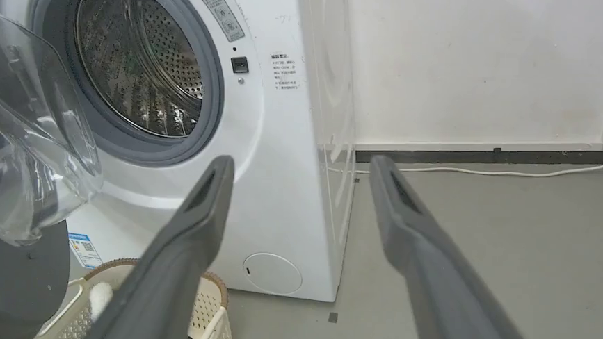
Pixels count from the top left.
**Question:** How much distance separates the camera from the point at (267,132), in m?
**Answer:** Approx. 0.477 m

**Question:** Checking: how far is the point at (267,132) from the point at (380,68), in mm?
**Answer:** Approx. 557 mm

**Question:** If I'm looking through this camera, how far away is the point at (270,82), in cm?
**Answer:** Approx. 43.5 cm

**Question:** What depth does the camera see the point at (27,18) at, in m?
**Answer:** Approx. 0.491 m

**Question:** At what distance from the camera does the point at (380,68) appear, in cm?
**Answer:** Approx. 91.5 cm

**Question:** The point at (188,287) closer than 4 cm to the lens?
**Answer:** No

